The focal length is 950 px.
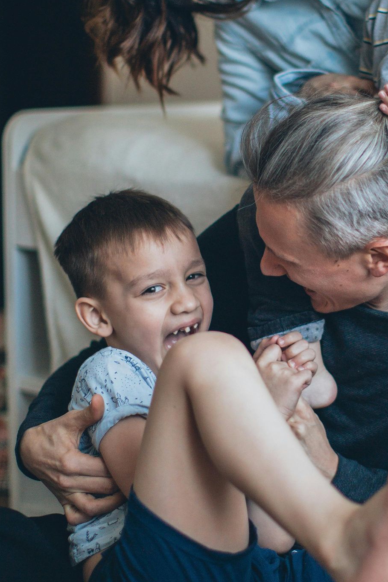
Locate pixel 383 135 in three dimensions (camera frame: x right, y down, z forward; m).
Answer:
(0.20, -0.16, 0.98)

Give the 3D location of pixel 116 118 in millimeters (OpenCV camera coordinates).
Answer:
(-136, -302, 1672)

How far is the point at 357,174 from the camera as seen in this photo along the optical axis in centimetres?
96

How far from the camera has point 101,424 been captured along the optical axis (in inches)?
43.3

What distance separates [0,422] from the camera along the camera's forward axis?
1982 millimetres

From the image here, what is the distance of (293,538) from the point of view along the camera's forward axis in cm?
99

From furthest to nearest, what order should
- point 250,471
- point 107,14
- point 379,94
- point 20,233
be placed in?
point 20,233, point 107,14, point 379,94, point 250,471

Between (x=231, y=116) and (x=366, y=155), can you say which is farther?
(x=231, y=116)

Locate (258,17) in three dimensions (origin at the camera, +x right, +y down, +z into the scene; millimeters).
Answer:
(100, -429, 1479)

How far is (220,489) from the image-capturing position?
926 millimetres

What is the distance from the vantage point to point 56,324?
163cm

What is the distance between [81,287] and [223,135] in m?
0.52

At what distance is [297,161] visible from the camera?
960mm

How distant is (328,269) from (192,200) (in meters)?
0.53

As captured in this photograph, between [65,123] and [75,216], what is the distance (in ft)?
1.42

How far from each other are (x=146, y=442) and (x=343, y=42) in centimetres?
78

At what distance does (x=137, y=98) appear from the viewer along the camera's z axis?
8.55 feet

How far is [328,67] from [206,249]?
0.36 m

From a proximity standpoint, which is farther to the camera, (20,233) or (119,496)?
(20,233)

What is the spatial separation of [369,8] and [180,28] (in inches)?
11.6

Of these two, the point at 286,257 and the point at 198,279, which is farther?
the point at 198,279

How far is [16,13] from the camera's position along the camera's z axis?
3.48m

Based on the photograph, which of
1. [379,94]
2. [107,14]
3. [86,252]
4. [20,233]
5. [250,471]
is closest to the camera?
[250,471]
